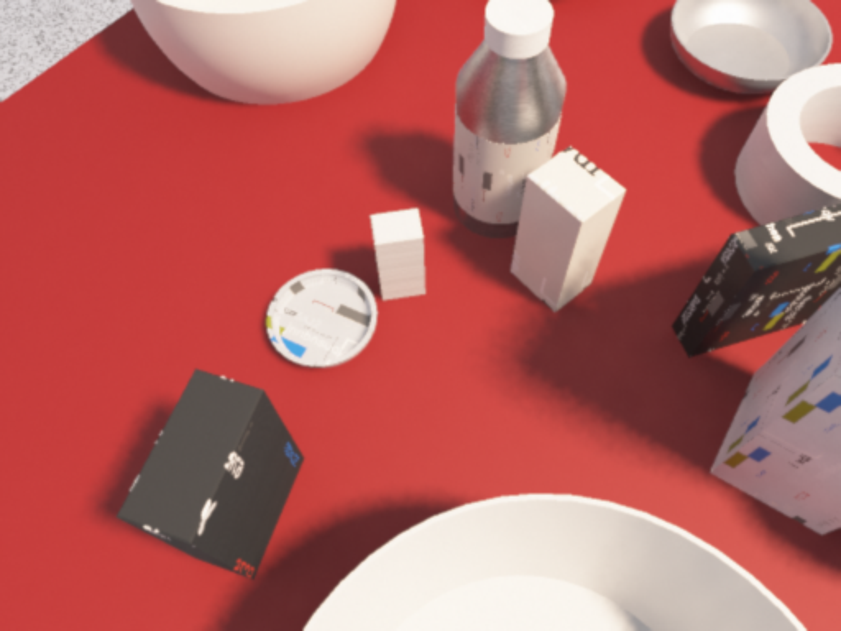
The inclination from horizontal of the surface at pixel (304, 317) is 0 degrees.
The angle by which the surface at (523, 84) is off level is 61 degrees.
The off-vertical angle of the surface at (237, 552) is 0 degrees.
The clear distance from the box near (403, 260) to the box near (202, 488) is 4.0 inches.
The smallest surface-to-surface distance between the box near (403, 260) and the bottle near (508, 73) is 1.6 inches.
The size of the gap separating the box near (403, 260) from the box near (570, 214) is 2.1 inches.
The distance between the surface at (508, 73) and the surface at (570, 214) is 2.8 inches.
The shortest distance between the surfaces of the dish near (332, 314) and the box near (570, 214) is 3.3 inches.
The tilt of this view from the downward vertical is 29 degrees.
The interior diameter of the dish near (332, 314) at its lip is 2.2 inches.
